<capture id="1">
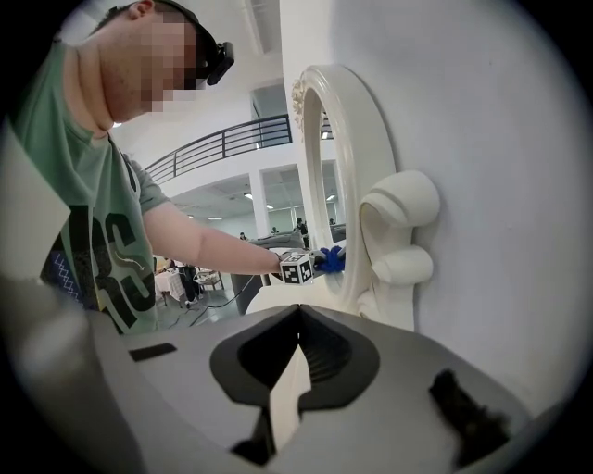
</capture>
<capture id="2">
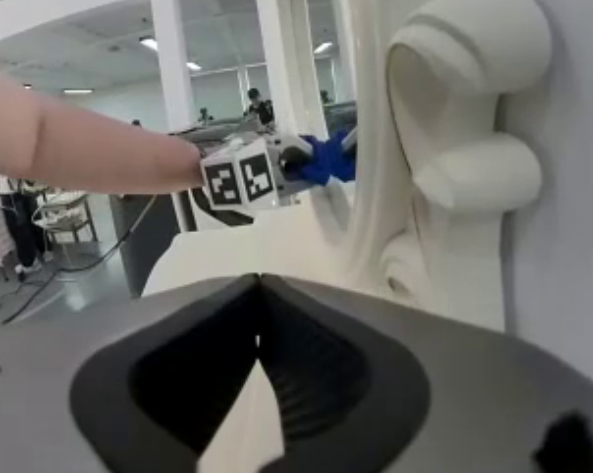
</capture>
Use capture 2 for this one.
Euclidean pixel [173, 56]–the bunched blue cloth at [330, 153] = 8 ft
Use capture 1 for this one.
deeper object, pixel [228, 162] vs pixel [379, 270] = pixel [228, 162]
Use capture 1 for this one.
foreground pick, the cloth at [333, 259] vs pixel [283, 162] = the cloth at [333, 259]
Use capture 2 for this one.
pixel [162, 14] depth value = 6 ft
